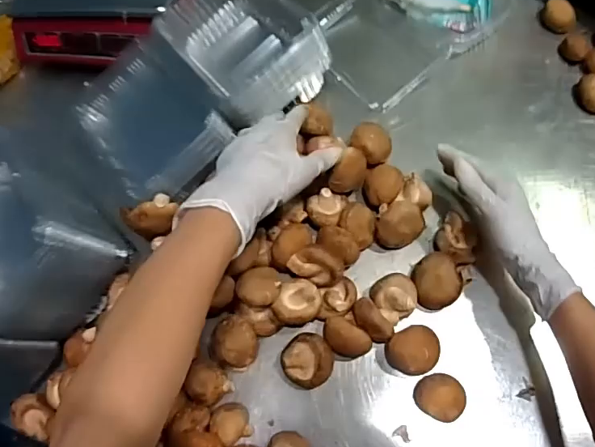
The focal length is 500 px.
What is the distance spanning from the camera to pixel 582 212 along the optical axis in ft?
1.593

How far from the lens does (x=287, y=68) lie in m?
0.492

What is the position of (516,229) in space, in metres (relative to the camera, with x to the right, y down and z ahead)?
(0.185, 0.005, 0.393)

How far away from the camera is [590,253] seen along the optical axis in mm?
472

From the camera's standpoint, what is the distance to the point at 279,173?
1.303 ft

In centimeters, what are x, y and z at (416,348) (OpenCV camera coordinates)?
(10.8, 11.3, 43.2)

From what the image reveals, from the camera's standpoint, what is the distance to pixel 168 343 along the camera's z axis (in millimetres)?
280

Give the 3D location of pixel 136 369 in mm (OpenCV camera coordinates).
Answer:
(-90, 81, 259)

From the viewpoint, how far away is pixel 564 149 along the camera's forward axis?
52.1 cm

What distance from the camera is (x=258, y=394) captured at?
1.526 feet

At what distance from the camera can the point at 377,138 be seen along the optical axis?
520 mm

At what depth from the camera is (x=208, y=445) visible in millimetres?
388
